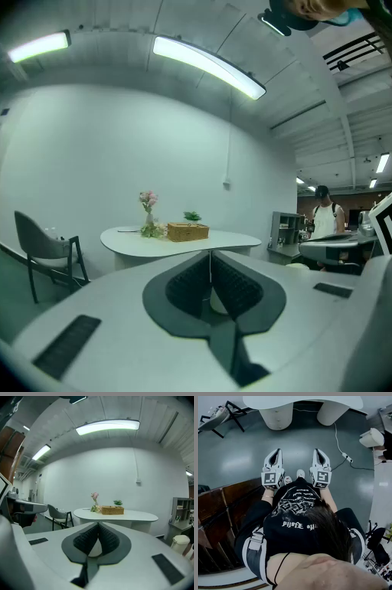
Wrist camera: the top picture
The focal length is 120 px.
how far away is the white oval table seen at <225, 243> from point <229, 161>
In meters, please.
About 1.052 m.
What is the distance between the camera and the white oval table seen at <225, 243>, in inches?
Around 30.5 in.
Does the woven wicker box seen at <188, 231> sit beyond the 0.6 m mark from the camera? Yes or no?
Yes
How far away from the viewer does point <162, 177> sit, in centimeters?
It's 114.9 cm away.
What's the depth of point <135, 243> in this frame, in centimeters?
Looks like 58.1 cm.
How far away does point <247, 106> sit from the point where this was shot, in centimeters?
About 151.9 cm.
